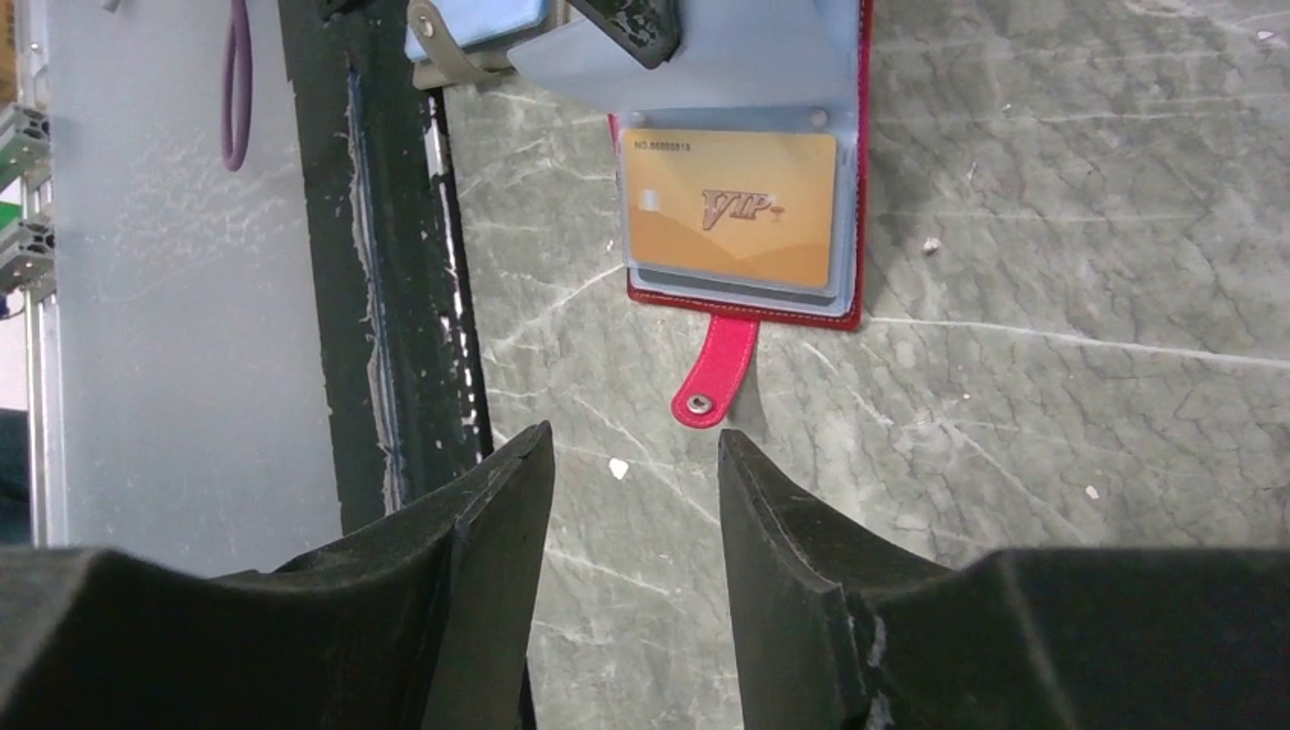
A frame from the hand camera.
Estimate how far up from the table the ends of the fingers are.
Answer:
The drop is 5.1 inches.
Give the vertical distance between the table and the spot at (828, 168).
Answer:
Its height is 1.3 inches.
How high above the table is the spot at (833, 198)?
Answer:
Its height is 1.1 inches.
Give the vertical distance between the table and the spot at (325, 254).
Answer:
Its height is 0.0 inches.
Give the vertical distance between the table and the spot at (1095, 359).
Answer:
Its height is 0.0 inches.
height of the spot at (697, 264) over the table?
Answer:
Its height is 0.7 inches.
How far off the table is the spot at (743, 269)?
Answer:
Its height is 0.7 inches.
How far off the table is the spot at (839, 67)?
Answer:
Its height is 2.5 inches.
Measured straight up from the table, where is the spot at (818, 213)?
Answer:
It's 1.1 inches up.
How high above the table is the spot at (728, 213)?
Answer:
It's 1.1 inches up.
